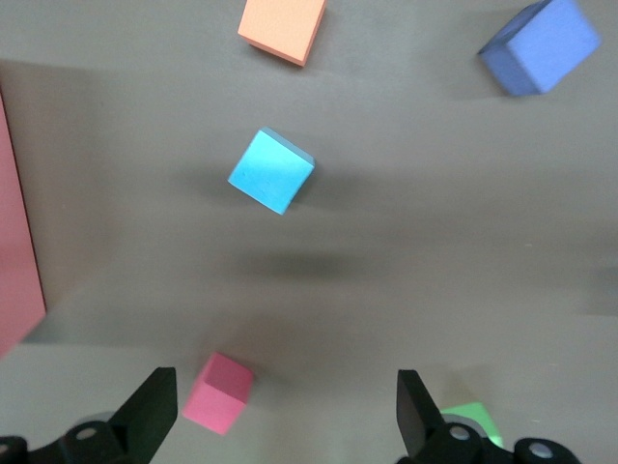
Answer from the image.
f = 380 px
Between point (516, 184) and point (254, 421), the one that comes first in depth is point (516, 184).
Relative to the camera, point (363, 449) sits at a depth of 554 mm.
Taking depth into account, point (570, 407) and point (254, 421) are 453 mm apart.
